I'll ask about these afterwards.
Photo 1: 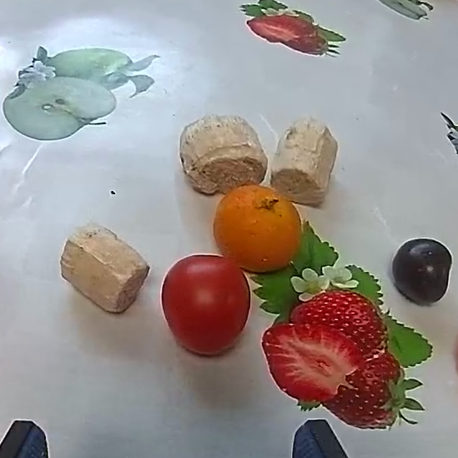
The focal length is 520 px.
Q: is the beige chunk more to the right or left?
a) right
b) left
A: b)
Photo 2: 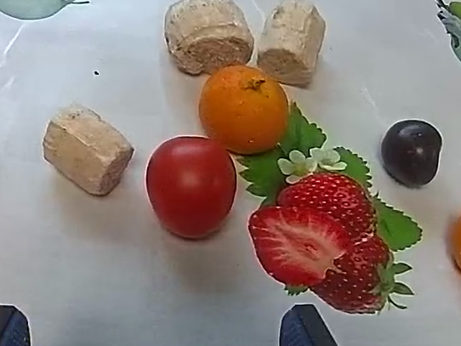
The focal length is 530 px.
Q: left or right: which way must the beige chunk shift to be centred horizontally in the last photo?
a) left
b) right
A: b)
